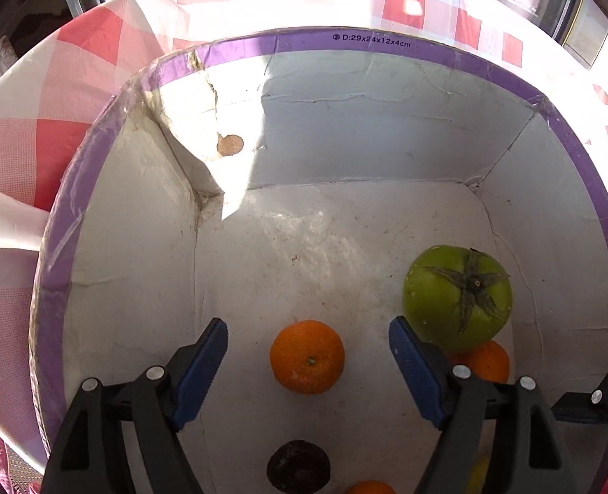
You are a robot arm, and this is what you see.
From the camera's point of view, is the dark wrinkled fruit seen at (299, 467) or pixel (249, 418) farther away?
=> Farther: pixel (249, 418)
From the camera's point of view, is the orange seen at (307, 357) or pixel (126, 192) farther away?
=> Farther: the orange seen at (307, 357)
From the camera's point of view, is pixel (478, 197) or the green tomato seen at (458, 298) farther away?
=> Farther: pixel (478, 197)
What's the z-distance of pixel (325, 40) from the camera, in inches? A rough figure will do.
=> Pixel (325, 40) sits about 3 inches away.
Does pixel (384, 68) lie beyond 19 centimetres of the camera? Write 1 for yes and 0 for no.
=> 0
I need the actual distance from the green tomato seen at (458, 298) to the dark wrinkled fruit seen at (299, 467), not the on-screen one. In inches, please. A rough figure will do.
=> Best guess: 5 inches.
